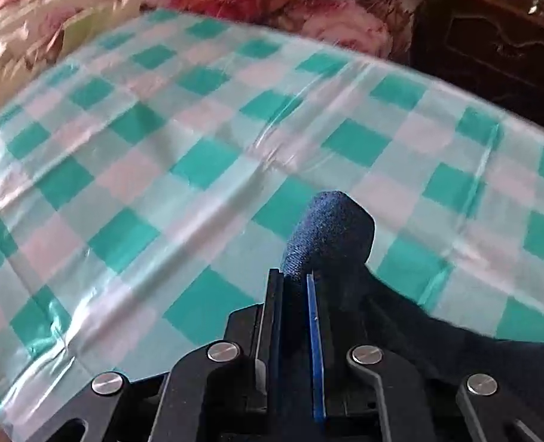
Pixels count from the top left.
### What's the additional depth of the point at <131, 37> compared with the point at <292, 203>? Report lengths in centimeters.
21.1

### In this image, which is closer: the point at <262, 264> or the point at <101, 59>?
point at <262, 264>

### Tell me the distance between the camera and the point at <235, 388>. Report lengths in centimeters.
7.6

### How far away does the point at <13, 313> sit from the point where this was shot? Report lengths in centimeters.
27.6

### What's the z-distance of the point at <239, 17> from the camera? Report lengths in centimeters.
68.4

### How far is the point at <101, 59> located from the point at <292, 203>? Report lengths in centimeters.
41.2

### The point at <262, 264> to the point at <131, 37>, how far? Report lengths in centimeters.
48.1

